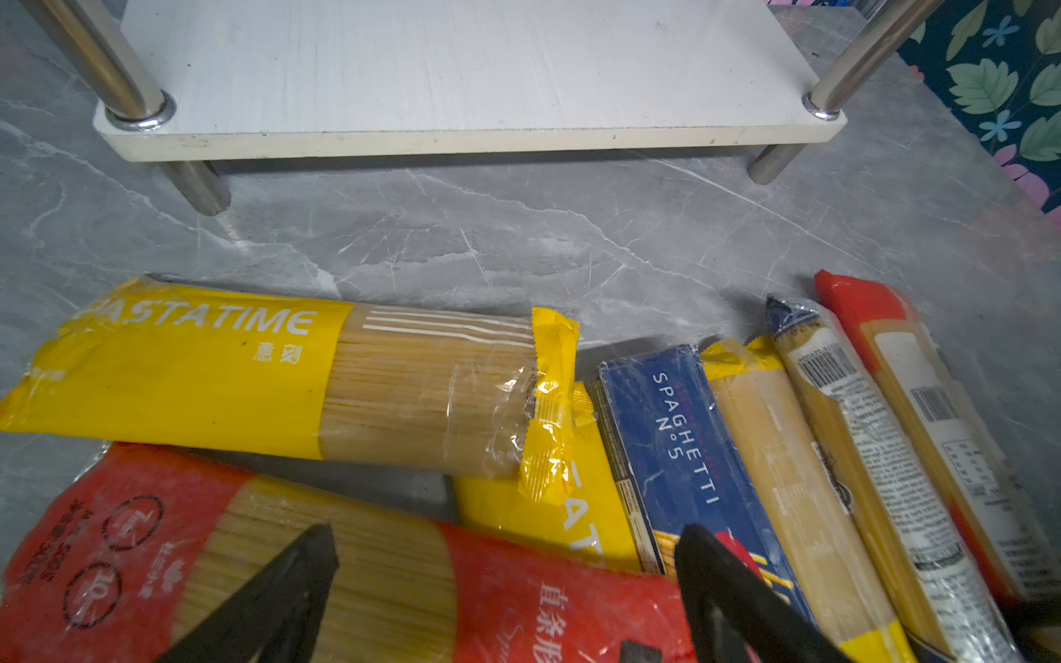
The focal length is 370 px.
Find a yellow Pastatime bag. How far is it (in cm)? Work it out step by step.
Pixel: (174, 364)
Opposite edges: (168, 444), (182, 285)
Apparent span = sqrt((182 - 168)^2 + (444 - 285)^2) = 160 px
Physical span: about 8.2 cm
Depth = focal length * physical span / apparent span = 370 * 8.2 / 160 = 19.0 cm
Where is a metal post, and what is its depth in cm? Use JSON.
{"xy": [79, 24], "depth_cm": 15.6}
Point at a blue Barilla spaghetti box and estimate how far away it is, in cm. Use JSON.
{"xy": [679, 473], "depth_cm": 19.3}
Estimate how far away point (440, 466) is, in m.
0.18
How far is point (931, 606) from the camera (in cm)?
18.6
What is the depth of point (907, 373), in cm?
24.5
